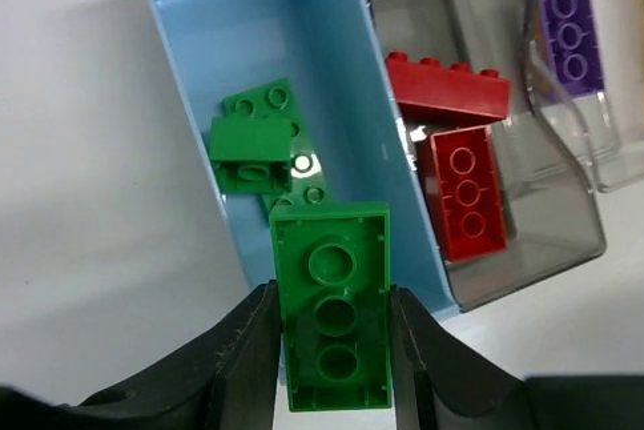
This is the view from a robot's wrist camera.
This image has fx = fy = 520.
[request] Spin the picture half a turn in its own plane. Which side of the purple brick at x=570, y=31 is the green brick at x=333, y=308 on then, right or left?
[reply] right
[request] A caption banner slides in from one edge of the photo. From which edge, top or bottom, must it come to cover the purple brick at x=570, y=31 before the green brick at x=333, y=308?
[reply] top
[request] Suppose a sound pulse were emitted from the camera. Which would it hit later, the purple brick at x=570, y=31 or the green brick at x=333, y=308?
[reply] the purple brick
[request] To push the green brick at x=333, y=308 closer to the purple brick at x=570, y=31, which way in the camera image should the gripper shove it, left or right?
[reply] right
